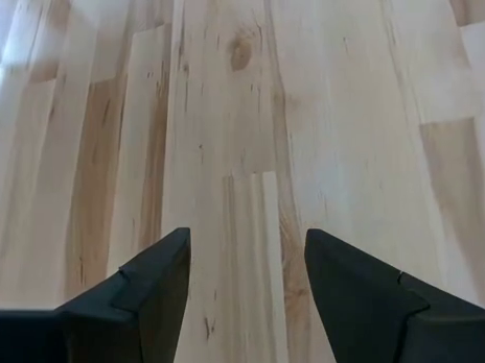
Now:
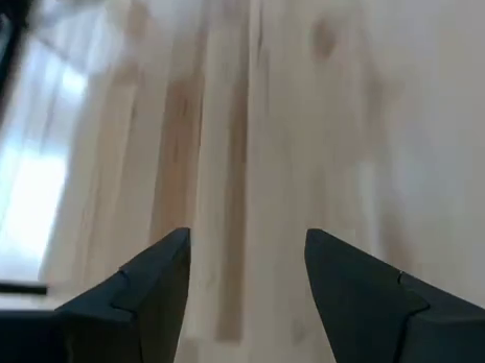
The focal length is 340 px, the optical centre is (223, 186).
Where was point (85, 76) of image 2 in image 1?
[0, 67]
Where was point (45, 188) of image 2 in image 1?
out of view
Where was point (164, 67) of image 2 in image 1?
[86, 65]
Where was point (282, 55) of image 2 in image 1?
[202, 62]
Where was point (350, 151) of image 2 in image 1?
[259, 159]
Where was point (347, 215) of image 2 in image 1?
[254, 218]
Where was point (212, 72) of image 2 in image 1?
[135, 74]
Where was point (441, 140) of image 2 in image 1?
[335, 151]
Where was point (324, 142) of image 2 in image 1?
[236, 149]
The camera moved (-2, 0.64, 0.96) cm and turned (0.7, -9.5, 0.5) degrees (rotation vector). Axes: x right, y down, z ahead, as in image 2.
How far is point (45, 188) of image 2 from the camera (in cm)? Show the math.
Match in image 1: out of view, so can't triangulate
Depth ≈ 37.9 cm
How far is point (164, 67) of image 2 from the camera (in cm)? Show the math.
Match in image 1: (86, 65)
Lens distortion: small
With the camera's turn undone = (86, 65) rotated by (-0.7, 9.5, -0.5) degrees = (147, 77)
Disparity in x = 147 − 164 = -17 px
Pixels from centre = 147 − 223 = -76 px
Depth = (focal length × move right − pixels from centre × move ahead) / disparity = (340 × (-2) − (-76) × 0.96) / (-17) = (-680 − (-72.96)) / (-17) = -607.04 / (-17) = 35.7 cm
